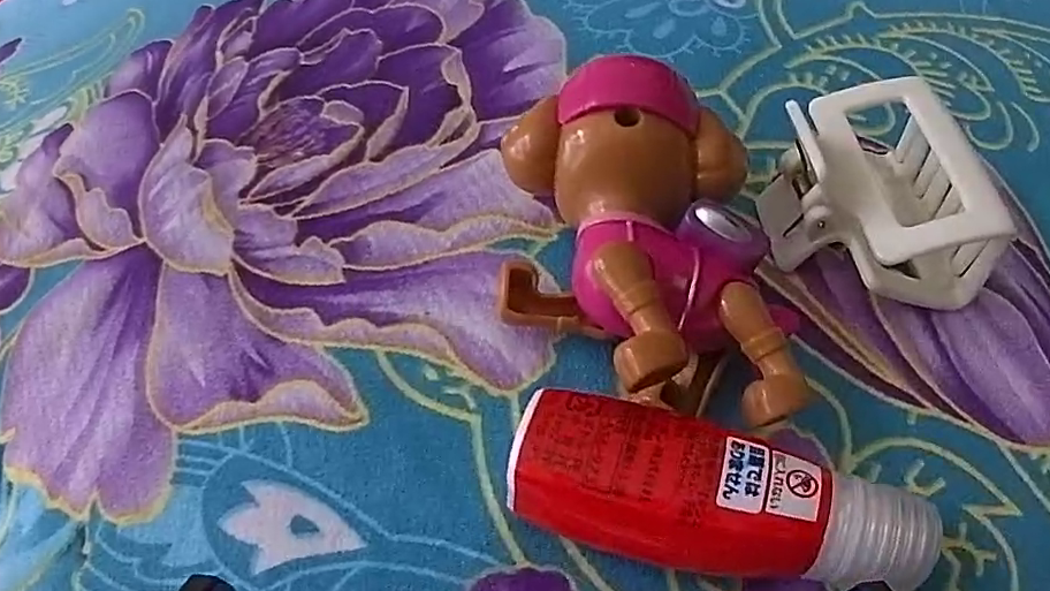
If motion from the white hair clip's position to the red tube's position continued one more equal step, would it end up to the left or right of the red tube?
Left.
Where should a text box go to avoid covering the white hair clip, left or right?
Left.
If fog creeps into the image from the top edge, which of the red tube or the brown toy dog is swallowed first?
The brown toy dog.
